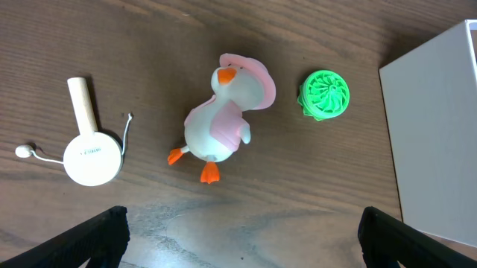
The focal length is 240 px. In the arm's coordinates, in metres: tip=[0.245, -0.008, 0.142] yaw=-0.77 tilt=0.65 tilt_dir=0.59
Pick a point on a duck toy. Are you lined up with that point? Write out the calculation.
Duck toy: pixel (218, 127)
Going straight down, the gripper lands at: (214, 193)
Error right in the picture ≈ -0.001 m
Error up in the picture ≈ 0.057 m
Picture right, in the arm's axes = (cos(yaw), sin(yaw)) = (cos(-0.77), sin(-0.77)) = (0.718, -0.696)
Picture up, in the arm's axes = (-sin(yaw), cos(yaw)) = (0.696, 0.718)
Move = error right · picture right + error up · picture up = -0.001 · (0.718, -0.696) + 0.057 · (0.696, 0.718) = (0.039, 0.042) m
Target = tip + move = (0.245, -0.008) + (0.039, 0.042) = (0.284, 0.034) m
Length of the move = √(0.039² + 0.042²) = 0.057 m
Lined up (within 0.02 m)? 0.057 ≥ 0.02, so no
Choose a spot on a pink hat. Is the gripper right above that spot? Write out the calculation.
Pink hat: pixel (229, 59)
Going straight down, the gripper lands at: (214, 193)
Error right in the picture ≈ 0.008 m
Error up in the picture ≈ 0.124 m
Picture right, in the arm's axes = (cos(yaw), sin(yaw)) = (cos(-0.77), sin(-0.77)) = (0.718, -0.696)
Picture up, in the arm's axes = (-sin(yaw), cos(yaw)) = (0.696, 0.718)
Move = error right · picture right + error up · picture up = 0.008 · (0.718, -0.696) + 0.124 · (0.696, 0.718) = (0.092, 0.083) m
Target = tip + move = (0.245, -0.008) + (0.092, 0.083) = (0.337, 0.075) m
Length of the move = √(0.092² + 0.083²) = 0.124 m
Lined up (within 0.02 m)? 0.124 ≥ 0.02, so no
